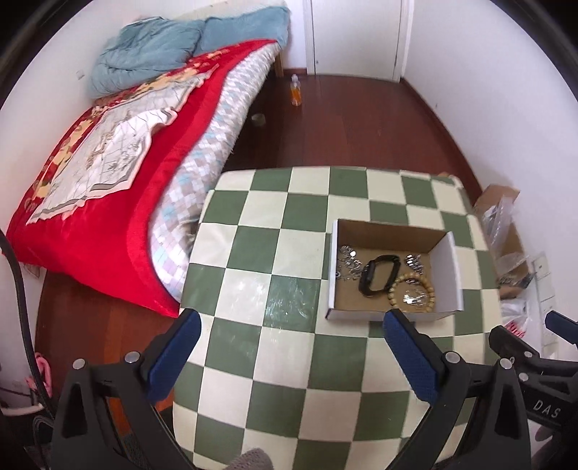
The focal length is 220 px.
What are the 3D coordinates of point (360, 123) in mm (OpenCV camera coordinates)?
(428, -750, 1166)

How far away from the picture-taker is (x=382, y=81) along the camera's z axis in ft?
5.03

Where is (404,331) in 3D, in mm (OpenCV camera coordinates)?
(52, 39, 86)

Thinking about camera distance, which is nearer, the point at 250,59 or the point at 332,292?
the point at 332,292

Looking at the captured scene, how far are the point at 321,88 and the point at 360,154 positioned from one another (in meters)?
0.89

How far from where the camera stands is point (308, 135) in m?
1.12

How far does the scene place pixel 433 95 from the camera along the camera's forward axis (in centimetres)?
107.6

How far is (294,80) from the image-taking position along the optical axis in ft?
3.79

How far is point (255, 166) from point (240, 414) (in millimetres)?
1016

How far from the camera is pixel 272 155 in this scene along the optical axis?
1.06m

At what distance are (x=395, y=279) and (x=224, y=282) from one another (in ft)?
0.82

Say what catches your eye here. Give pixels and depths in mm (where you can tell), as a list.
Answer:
- blue quilt (152, 54)
- red blanket (119, 224): 327 mm

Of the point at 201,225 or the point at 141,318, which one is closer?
the point at 201,225

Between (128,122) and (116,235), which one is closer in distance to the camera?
(116,235)

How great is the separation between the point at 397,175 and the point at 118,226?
1.820ft

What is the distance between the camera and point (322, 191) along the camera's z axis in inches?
15.12

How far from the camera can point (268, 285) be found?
314mm

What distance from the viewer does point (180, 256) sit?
355 millimetres
